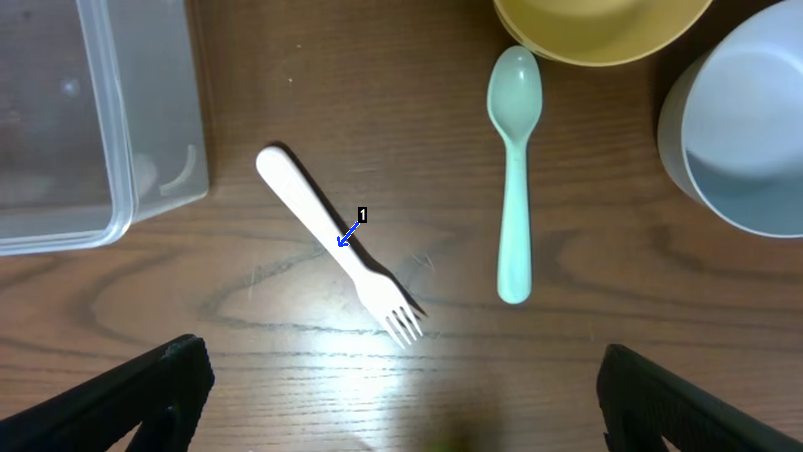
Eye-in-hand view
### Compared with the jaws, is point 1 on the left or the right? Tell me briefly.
To bring the tool in line with point 1, nudge it left.

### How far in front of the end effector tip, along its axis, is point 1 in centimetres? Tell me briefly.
To be level with point 1, the gripper must still advance 16.9 centimetres.

